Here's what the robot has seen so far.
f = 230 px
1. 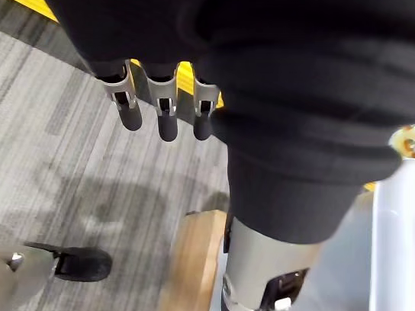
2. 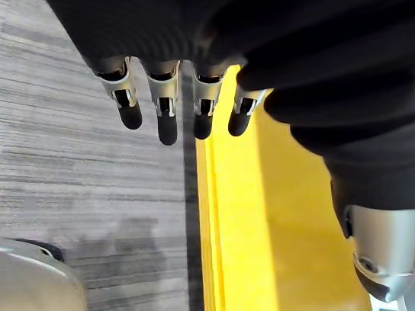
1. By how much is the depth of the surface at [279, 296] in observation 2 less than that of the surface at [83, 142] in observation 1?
4.5 inches
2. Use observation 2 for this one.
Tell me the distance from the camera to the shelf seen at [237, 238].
17.9 inches
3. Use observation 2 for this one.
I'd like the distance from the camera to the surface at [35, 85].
22.9 inches
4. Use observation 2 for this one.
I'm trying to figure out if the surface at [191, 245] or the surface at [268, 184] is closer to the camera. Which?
The surface at [268, 184]
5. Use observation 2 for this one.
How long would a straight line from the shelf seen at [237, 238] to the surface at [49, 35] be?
27.7 inches
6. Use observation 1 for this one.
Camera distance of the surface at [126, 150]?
23.6 inches
